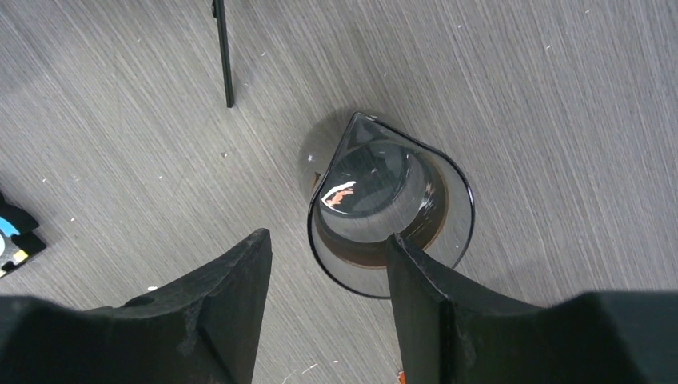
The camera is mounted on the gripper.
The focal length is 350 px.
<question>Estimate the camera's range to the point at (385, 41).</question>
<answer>24.8cm</answer>
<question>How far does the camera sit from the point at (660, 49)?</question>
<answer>26.1cm</answer>
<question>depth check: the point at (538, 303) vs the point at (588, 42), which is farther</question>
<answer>the point at (538, 303)</answer>
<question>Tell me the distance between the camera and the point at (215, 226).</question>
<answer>27.6cm</answer>
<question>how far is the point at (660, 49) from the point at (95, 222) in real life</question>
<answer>45.6cm</answer>
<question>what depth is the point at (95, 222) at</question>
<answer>26.9cm</answer>
